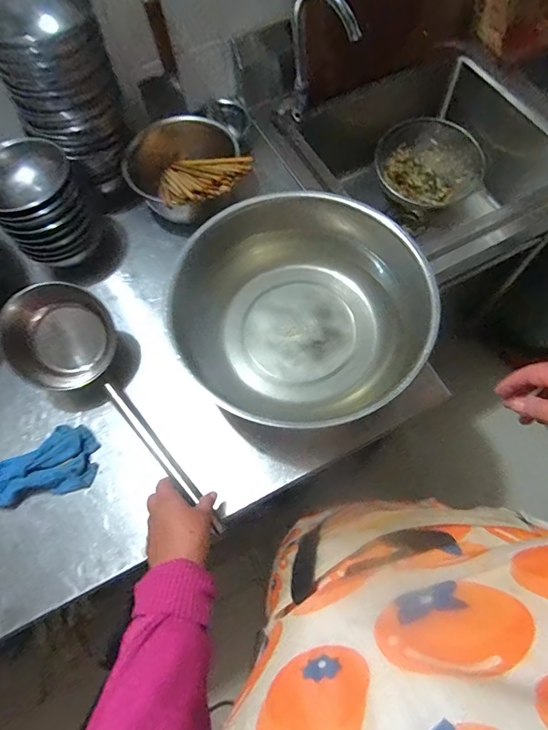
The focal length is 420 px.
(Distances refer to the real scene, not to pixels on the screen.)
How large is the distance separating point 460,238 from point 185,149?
2.371 feet

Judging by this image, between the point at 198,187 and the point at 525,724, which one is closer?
the point at 525,724

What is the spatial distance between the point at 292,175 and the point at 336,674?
2.713 feet

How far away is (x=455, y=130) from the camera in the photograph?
1035 millimetres

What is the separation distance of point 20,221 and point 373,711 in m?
0.756

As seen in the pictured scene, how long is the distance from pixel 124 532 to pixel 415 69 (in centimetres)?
114.1

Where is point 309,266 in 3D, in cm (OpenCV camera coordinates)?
(5.9, -16.5, 70.7)

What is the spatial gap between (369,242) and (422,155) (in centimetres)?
60.4

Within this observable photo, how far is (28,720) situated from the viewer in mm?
941

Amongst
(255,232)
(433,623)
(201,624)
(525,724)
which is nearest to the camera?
(525,724)

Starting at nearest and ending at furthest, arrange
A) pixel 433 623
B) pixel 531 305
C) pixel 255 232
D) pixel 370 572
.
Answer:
pixel 433 623
pixel 370 572
pixel 255 232
pixel 531 305

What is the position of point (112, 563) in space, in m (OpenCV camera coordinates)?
(-0.223, 0.275, 0.583)

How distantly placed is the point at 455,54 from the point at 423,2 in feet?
0.428

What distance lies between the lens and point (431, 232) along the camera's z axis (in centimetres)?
112.0

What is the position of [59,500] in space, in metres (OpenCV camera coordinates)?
(-0.317, 0.199, 0.622)

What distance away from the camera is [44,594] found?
57.7 centimetres

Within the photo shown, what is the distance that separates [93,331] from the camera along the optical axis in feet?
2.281

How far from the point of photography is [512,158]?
0.957 metres

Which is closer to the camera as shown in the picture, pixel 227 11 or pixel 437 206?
pixel 227 11

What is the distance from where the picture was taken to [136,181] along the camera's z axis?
75.5 cm

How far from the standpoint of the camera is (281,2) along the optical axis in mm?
769

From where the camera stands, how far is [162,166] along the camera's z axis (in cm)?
77.2

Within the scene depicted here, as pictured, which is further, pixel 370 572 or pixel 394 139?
pixel 394 139
